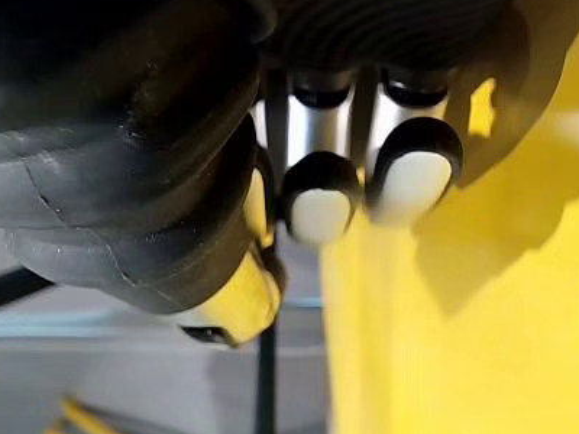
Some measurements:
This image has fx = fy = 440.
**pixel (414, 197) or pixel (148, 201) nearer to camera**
Pixel (148, 201).

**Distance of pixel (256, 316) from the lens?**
12.0 centimeters.

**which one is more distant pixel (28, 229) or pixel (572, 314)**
Pixel (572, 314).

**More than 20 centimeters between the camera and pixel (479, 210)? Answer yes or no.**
No.

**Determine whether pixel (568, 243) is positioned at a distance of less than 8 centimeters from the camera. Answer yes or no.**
No.

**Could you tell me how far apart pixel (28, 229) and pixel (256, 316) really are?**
7.1 centimeters.

